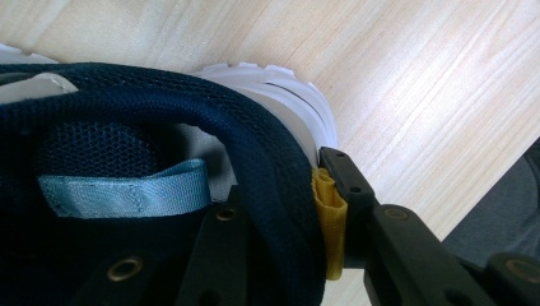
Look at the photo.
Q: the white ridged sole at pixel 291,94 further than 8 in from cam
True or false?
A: False
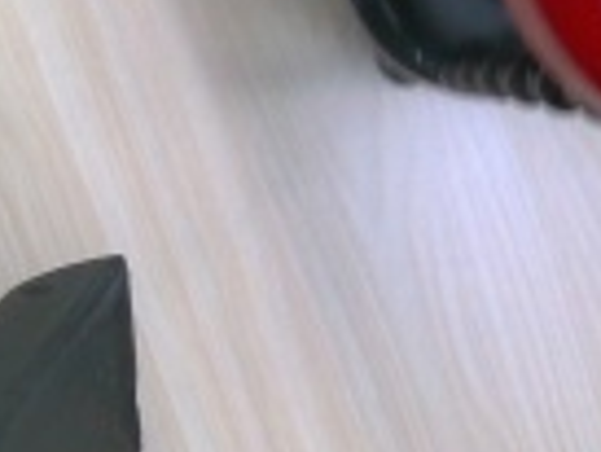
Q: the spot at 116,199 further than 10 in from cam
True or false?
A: True
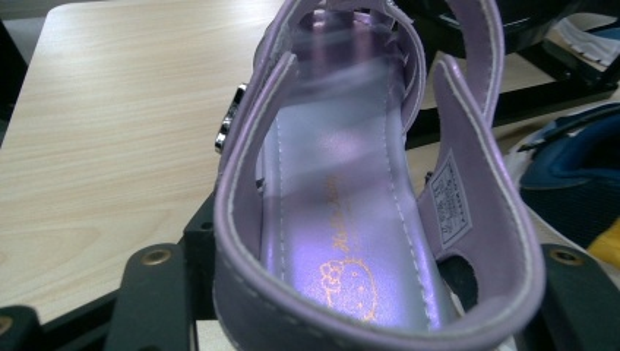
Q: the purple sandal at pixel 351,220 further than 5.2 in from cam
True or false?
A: False
